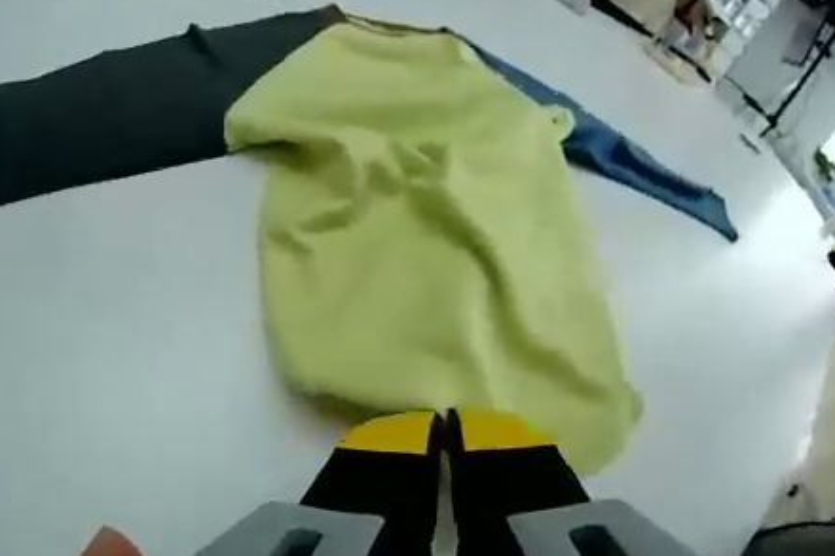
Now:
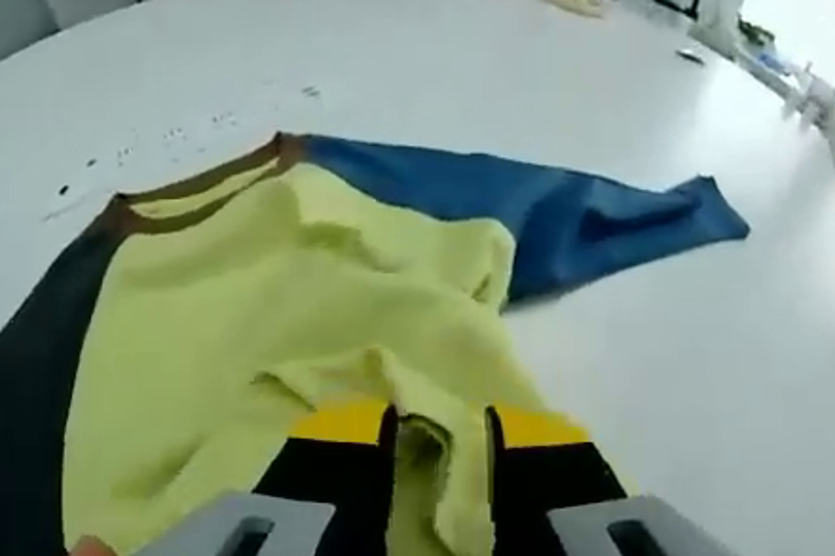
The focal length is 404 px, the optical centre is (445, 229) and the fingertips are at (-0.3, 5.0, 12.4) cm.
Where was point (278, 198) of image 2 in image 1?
[446, 43]
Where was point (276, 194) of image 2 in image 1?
[445, 41]
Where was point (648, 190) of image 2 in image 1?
[668, 168]
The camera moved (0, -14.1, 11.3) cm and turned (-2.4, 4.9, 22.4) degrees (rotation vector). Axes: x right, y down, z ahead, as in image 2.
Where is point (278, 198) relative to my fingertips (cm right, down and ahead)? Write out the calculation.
Same point in image 1: (446, 43)
Lens distortion: too large to triangulate
Depth ≈ 20.4 cm
Right of the camera ≈ -9.0 cm
Down from the camera ≈ -1.7 cm
Offset = (right, down, depth) - fingertips = (-9.0, -1.7, 20.4) - (-0.3, 5.0, 12.4) = (-8.7, -6.7, 8.0) cm
Would closing now pinch that exact spot? no
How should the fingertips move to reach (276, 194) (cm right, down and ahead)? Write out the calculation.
Same point in image 1: (445, 41)
Lens distortion: too large to triangulate
Depth ≈ 20.5 cm
Right of the camera ≈ -9.2 cm
Down from the camera ≈ -1.9 cm
Offset = (right, down, depth) - fingertips = (-9.2, -1.9, 20.5) - (-0.3, 5.0, 12.4) = (-8.9, -6.9, 8.1) cm
Would closing now pinch that exact spot? no
